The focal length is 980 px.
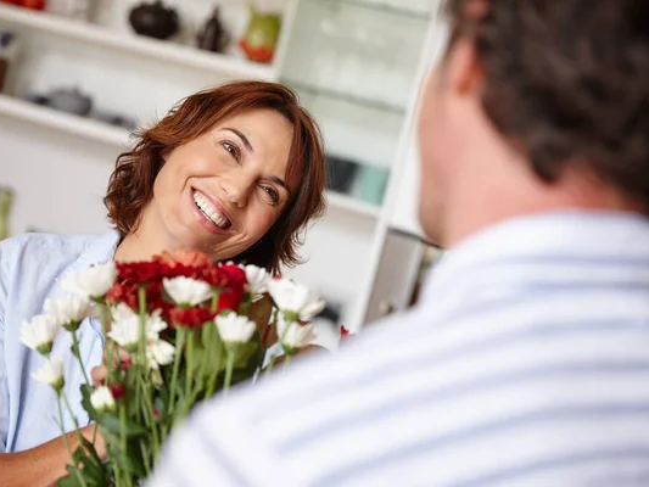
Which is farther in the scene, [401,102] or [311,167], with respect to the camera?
[401,102]

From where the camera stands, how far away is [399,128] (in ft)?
11.2

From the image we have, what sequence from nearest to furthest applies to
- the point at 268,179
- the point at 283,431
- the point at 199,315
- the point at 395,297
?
the point at 283,431 < the point at 199,315 < the point at 268,179 < the point at 395,297

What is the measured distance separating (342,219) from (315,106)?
43 cm

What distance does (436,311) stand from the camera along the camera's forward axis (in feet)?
1.88

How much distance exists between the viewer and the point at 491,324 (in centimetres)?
55

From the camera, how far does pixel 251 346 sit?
842mm

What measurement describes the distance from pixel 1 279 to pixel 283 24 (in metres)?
1.99

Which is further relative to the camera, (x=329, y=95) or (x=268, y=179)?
(x=329, y=95)

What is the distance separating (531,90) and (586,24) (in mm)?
48

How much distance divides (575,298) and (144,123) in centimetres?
322

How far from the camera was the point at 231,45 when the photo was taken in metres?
3.60

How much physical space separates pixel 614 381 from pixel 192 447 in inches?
9.5

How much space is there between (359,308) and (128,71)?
1317 millimetres

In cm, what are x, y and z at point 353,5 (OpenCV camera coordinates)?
(10, -83, 343)

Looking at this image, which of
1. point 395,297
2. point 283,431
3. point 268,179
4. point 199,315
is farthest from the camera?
point 395,297

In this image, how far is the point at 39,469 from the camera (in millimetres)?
1252

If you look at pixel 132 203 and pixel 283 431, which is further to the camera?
pixel 132 203

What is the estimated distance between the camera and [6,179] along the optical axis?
12.6 feet

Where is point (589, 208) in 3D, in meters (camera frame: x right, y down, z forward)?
(0.16, -0.02, 0.59)

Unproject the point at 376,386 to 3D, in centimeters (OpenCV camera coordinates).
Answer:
(3, 8, 54)

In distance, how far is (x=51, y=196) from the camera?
12.5 ft

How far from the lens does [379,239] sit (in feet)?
10.6
